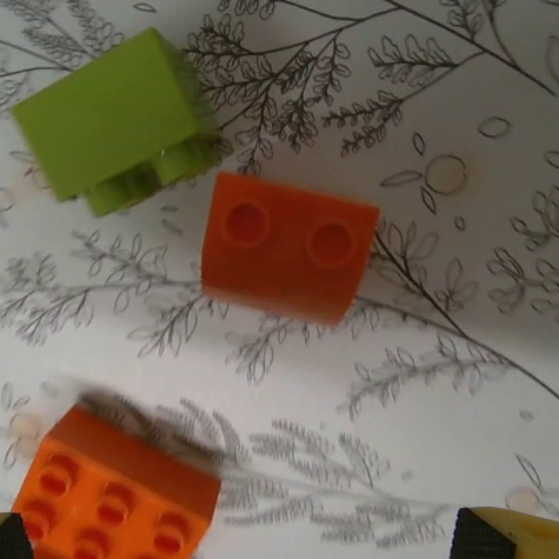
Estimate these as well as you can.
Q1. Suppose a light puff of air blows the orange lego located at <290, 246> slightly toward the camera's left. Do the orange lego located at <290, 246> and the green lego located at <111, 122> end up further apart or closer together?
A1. closer together

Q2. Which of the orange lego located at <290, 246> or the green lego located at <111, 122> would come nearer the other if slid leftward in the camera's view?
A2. the orange lego

